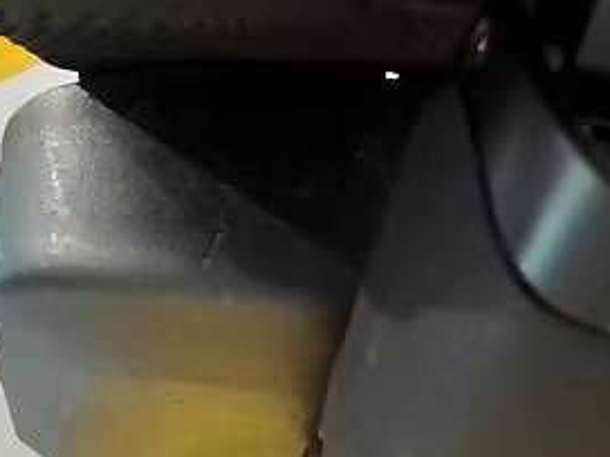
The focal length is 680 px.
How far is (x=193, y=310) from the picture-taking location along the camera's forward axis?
8.3cm

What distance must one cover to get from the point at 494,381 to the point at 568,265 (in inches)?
0.58

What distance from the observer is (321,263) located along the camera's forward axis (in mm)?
82

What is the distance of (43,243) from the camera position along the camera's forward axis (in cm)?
8.1

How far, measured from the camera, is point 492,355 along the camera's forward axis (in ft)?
0.216

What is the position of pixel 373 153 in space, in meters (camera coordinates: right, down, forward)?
(0.008, -0.009, 0.083)

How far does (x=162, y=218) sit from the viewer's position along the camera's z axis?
0.272 feet

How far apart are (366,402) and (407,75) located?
39 mm

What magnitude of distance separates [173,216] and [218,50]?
0.068ft

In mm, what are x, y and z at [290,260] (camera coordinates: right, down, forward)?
(-2, 4, 82)

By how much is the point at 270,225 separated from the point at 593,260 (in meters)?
0.038

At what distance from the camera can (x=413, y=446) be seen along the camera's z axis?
75mm

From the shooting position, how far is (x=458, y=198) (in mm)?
66

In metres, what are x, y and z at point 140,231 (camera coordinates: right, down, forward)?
(-0.020, 0.000, 0.082)

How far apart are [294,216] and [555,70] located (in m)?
0.035

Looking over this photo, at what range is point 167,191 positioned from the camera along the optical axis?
0.084 meters

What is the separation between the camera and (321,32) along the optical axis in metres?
0.070
